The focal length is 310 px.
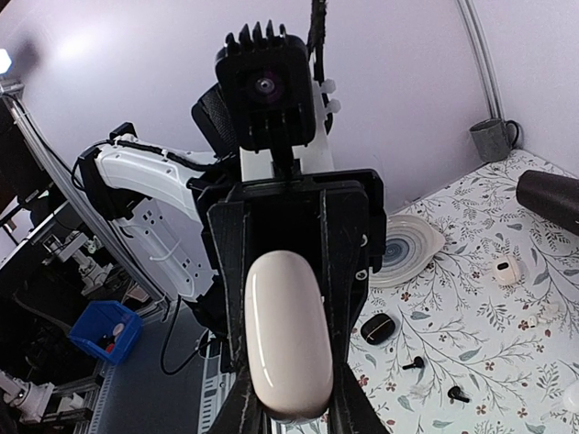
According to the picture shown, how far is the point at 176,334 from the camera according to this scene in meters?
0.70

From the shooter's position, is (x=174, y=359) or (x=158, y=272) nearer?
(x=174, y=359)

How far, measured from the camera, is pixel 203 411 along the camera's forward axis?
0.48 meters

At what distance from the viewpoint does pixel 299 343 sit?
0.243ft

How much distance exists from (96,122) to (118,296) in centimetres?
74.8

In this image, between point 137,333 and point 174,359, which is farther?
point 137,333

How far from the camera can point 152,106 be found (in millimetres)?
589

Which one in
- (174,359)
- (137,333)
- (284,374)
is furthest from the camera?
(137,333)

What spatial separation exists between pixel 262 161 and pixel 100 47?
0.58 meters

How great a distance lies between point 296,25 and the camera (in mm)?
544

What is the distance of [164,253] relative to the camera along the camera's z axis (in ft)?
1.53

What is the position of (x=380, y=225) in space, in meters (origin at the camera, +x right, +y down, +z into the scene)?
(0.053, 0.005, 0.176)

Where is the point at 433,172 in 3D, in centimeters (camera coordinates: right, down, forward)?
(36.3, -11.3, 72.7)

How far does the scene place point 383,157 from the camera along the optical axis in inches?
27.45

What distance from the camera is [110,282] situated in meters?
1.19

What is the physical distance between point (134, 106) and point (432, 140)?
2.249ft

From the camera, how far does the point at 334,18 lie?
1.779ft

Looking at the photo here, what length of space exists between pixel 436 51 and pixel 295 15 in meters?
0.32

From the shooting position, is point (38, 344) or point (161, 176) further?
point (38, 344)

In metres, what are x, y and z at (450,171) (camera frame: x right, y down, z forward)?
(0.417, -0.119, 0.731)

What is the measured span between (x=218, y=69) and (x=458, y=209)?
613mm

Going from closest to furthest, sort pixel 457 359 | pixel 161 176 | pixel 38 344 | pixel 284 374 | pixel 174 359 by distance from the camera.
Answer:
pixel 284 374, pixel 161 176, pixel 457 359, pixel 174 359, pixel 38 344

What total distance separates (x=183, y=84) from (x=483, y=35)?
2.222ft
